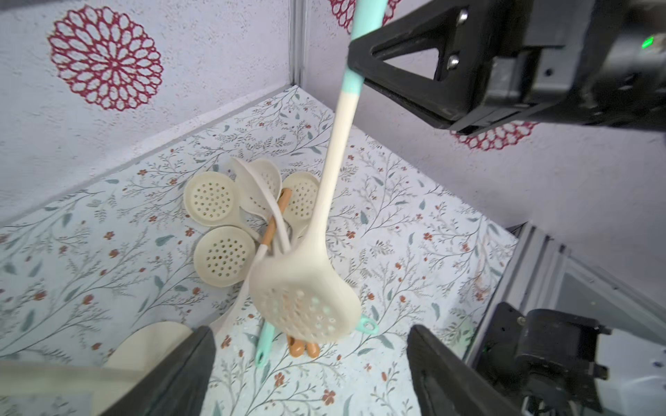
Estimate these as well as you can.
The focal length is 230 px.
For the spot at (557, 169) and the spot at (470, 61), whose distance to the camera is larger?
the spot at (557, 169)
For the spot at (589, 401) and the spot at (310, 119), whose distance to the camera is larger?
the spot at (310, 119)
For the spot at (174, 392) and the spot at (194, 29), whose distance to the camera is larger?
the spot at (194, 29)
